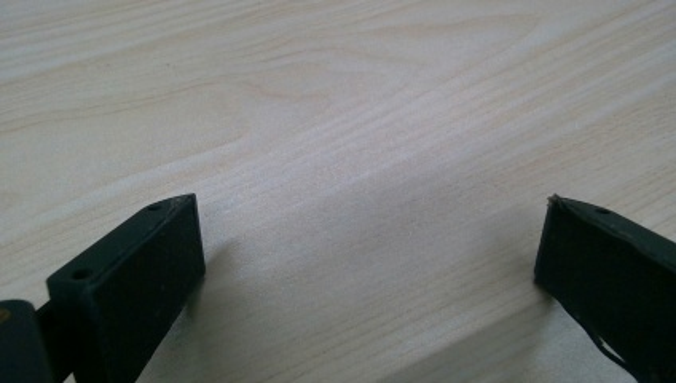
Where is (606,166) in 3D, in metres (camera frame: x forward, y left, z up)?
(0.111, -0.087, 0.008)

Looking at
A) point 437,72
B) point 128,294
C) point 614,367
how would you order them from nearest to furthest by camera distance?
point 128,294 → point 614,367 → point 437,72

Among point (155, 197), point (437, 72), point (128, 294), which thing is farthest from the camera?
point (437, 72)

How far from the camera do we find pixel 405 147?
0.380 feet

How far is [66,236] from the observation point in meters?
0.103

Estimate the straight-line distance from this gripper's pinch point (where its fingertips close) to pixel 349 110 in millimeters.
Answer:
38

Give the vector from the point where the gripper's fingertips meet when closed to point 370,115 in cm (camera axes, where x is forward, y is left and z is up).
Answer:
(0.8, -0.2, 3.4)

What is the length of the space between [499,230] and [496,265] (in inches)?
0.43

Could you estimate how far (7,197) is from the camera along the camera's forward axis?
0.360 feet

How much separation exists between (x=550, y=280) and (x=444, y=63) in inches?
3.38

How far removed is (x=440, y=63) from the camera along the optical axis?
13.3 cm

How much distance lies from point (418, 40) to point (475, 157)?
57mm

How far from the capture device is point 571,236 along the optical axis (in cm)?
7.2

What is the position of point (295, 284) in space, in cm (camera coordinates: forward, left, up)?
(9.6, 1.2, -2.6)

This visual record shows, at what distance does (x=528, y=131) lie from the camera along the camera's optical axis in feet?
0.386

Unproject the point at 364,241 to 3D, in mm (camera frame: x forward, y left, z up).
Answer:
(101, -8, -15)

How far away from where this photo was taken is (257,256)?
0.100 m

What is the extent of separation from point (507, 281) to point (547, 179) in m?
0.038

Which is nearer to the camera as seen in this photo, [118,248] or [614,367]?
[118,248]

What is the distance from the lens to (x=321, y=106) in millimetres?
124

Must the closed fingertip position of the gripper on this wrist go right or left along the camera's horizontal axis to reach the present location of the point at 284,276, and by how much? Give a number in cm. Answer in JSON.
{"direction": "left", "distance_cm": 2.5}

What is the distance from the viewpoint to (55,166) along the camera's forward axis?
11.5cm

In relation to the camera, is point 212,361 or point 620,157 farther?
point 620,157

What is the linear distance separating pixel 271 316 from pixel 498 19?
14.4cm

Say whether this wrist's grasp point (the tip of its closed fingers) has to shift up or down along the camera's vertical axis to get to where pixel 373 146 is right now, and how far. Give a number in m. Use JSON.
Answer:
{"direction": "up", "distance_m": 0.023}

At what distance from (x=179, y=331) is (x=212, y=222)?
0.031m

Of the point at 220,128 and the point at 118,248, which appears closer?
the point at 118,248
